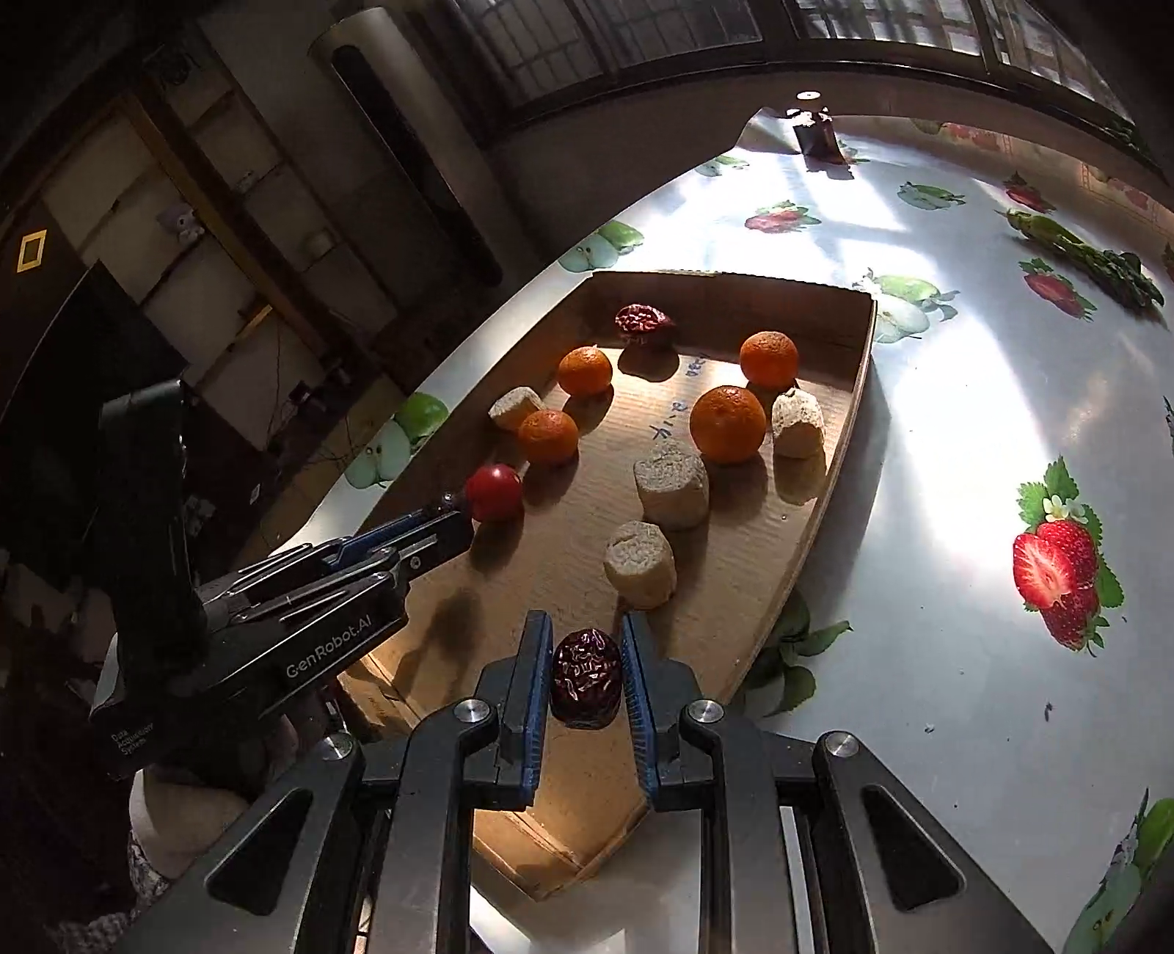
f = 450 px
If you scatter-plot the objects' pixel coordinates on matplotlib's default y-up axes without inverting them, which of the tomato seen at [494, 492] or the wrinkled red date is plotted higher?
Answer:
The wrinkled red date.
A robot reported the wrinkled red date as the less distant object compared with the tomato seen at [494, 492]. Was that report accurate?
Answer:
Yes.
